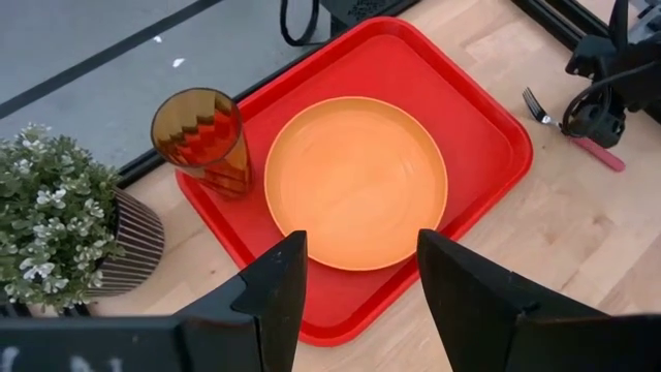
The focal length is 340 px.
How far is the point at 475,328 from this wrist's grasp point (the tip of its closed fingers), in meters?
0.04

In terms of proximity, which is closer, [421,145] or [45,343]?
[45,343]

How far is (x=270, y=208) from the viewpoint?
43.3 cm

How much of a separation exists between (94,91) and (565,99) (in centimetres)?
167.1

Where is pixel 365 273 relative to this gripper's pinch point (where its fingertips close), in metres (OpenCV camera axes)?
(0.032, 0.093, 0.336)

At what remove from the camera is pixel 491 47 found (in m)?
0.59

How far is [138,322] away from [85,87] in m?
1.79

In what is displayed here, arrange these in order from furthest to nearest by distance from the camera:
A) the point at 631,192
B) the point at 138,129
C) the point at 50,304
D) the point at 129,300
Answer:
the point at 138,129 > the point at 631,192 > the point at 129,300 > the point at 50,304

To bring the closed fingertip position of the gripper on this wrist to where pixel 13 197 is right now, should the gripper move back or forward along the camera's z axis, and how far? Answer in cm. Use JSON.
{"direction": "forward", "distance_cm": 15.3}

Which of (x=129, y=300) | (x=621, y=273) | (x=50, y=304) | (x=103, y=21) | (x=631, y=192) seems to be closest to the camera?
(x=50, y=304)

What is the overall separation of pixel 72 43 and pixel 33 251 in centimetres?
169.9

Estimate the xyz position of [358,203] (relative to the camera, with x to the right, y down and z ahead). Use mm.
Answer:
(36, 20, 471)

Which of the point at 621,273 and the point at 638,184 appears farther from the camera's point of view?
the point at 638,184

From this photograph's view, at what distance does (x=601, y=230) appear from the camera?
19.22 inches

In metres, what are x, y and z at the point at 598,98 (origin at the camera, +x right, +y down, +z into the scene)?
(0.347, -0.118, 0.432)

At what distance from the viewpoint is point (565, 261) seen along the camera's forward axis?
470 mm

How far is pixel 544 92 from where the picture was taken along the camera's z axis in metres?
0.56

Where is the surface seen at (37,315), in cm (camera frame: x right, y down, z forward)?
(-36.8, 15.8, 41.1)

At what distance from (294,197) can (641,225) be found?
517 mm

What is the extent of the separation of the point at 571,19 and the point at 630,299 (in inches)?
18.97

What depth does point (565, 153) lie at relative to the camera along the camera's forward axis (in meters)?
0.53

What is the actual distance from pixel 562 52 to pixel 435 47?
0.807ft

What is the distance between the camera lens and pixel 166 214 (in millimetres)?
460

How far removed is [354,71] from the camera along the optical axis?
0.55 m

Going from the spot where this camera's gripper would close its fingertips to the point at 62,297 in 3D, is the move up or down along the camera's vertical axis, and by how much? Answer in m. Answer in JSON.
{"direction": "down", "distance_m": 0.076}

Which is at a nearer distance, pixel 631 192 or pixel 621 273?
pixel 621 273

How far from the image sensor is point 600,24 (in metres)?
0.59
